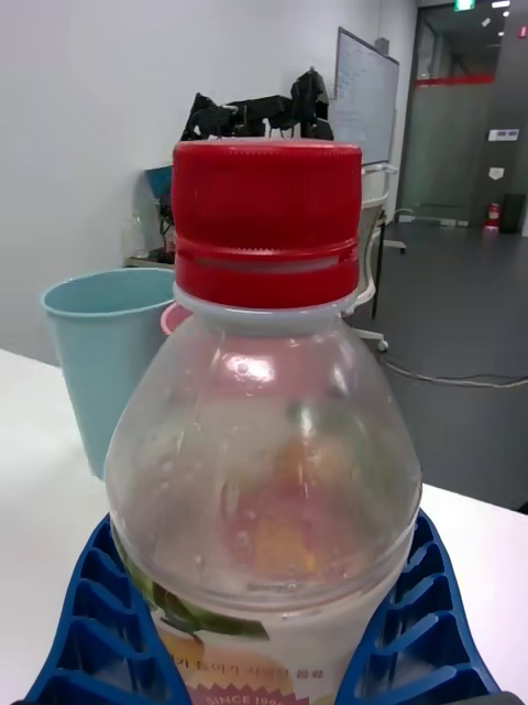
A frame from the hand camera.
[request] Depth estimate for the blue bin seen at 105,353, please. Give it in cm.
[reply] Roughly 42.6 centimetres.
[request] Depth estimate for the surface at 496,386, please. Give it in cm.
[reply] Roughly 228.5 centimetres.
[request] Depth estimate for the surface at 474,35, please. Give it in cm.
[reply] Roughly 531.5 centimetres.
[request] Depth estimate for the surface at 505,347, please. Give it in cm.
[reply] Roughly 269.1 centimetres.
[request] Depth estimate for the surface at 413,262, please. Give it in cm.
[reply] Roughly 449.1 centimetres.
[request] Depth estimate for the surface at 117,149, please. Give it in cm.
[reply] Roughly 181.0 centimetres.
